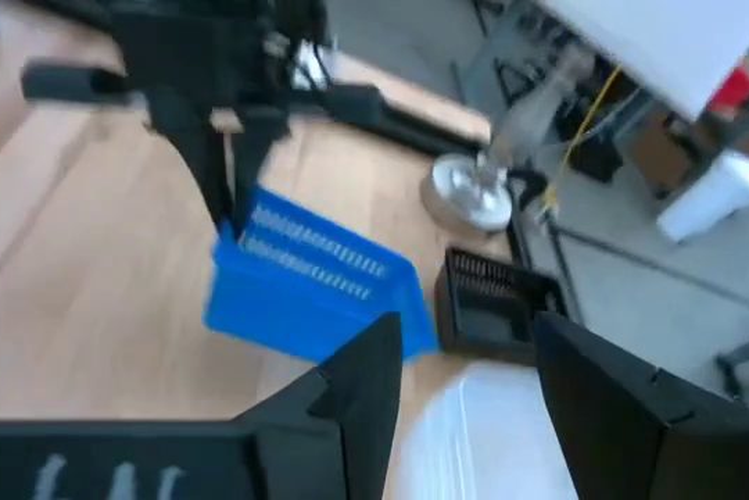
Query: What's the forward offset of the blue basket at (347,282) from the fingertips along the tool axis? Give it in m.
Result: It's 0.245 m.
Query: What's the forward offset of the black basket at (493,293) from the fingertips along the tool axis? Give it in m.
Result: It's 0.385 m.
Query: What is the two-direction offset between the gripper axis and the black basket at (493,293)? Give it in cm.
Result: The alignment correction needed for the black basket at (493,293) in the tool frame is 7.0 cm to the right and 17.7 cm down.
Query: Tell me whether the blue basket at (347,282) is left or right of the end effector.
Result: That's left.
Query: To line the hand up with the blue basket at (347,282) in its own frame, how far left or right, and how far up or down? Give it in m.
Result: The alignment correction needed for the blue basket at (347,282) in gripper coordinates is 0.075 m to the left and 0.099 m down.
